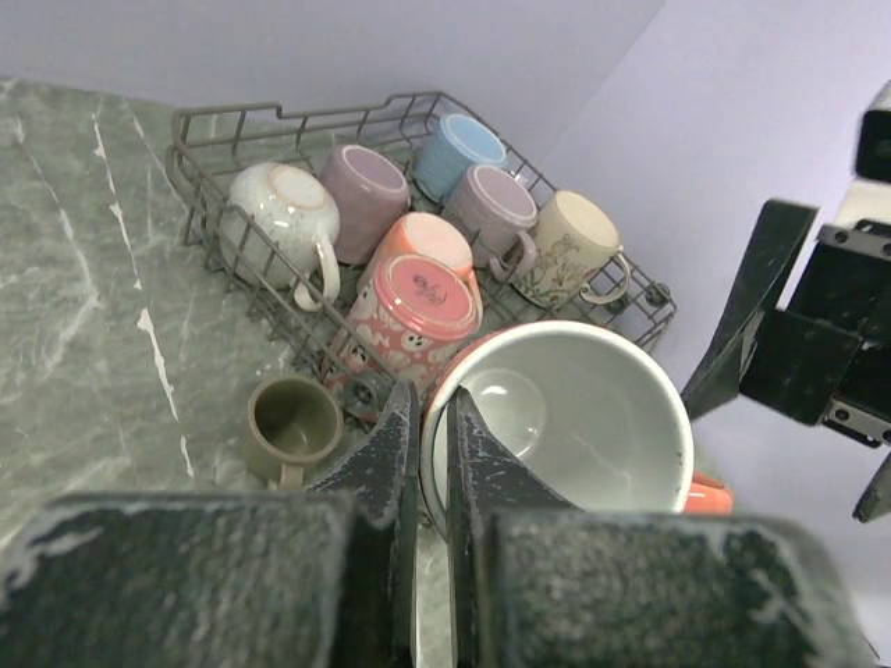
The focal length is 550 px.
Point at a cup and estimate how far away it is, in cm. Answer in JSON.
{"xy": [295, 418], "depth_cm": 40.7}
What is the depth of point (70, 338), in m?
0.377
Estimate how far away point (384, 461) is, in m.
0.096
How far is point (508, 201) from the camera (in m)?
0.632
